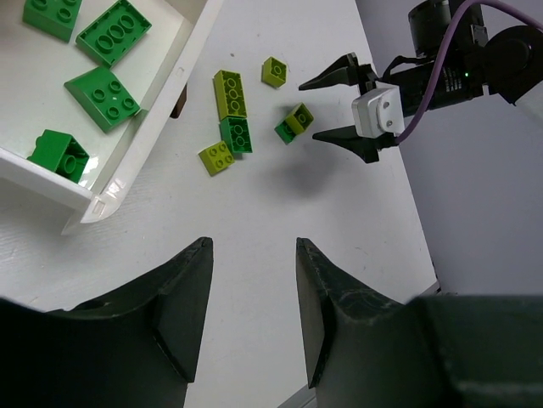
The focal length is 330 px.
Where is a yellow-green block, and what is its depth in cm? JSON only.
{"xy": [217, 157], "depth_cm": 41.6}
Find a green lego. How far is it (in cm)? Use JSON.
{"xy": [97, 89], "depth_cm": 25.6}
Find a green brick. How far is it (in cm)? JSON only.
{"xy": [53, 17], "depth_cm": 24.6}
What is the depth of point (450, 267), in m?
0.757
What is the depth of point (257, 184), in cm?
47.0
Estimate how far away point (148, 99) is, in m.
0.289
